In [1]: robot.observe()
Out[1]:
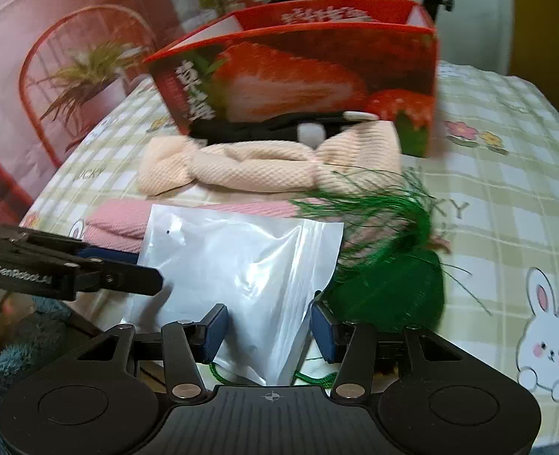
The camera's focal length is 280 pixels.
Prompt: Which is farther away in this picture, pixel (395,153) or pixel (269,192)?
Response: pixel (269,192)

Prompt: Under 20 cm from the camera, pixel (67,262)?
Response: yep

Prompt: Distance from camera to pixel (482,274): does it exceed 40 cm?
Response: nope

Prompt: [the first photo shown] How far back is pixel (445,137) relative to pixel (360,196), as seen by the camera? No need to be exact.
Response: about 6 cm

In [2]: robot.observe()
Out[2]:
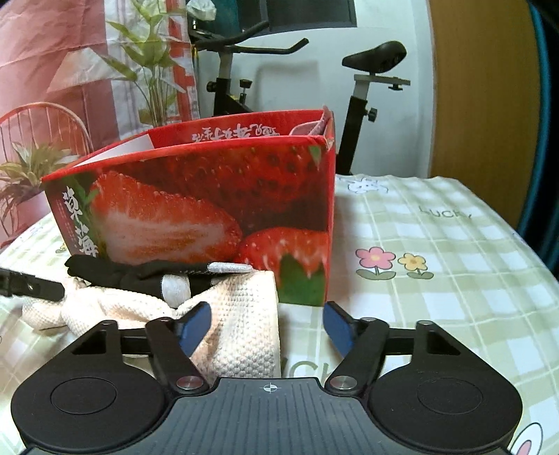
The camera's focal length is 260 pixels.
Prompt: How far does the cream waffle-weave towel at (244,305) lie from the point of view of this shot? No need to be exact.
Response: about 16 cm

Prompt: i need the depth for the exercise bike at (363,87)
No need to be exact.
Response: about 76 cm

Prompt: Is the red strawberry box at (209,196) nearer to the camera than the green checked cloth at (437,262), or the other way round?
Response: the red strawberry box

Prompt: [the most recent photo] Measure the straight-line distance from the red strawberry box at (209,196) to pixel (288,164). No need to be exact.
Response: about 6 cm

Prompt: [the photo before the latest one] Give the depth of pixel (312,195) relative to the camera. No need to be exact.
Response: about 23 cm

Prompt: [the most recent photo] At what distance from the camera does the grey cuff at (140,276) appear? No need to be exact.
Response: about 20 cm

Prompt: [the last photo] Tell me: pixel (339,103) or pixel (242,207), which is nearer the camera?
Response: pixel (242,207)

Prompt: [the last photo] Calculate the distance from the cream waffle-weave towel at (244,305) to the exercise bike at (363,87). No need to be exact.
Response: about 92 cm

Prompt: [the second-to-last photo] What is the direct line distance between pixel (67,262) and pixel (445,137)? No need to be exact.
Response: about 35 cm

